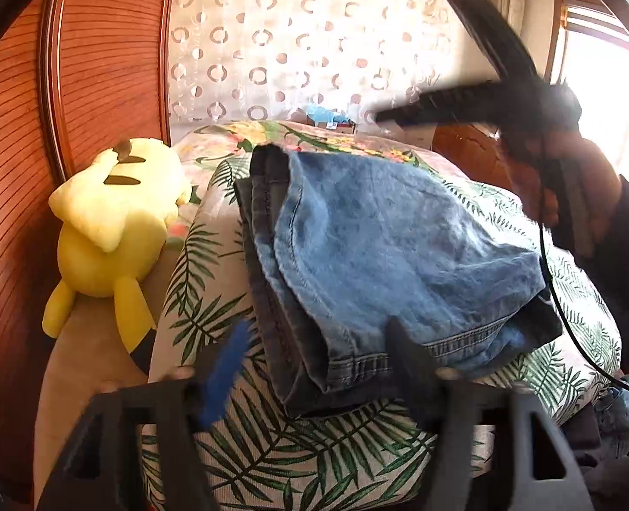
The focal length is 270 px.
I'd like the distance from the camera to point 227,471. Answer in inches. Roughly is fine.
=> About 4 inches
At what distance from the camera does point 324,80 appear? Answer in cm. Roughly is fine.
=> About 172 centimetres
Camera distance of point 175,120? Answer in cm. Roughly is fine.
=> About 173 centimetres
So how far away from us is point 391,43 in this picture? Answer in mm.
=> About 1510 millimetres
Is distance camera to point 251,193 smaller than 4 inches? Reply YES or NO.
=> NO
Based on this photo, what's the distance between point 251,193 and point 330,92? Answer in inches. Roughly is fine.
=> About 78 inches
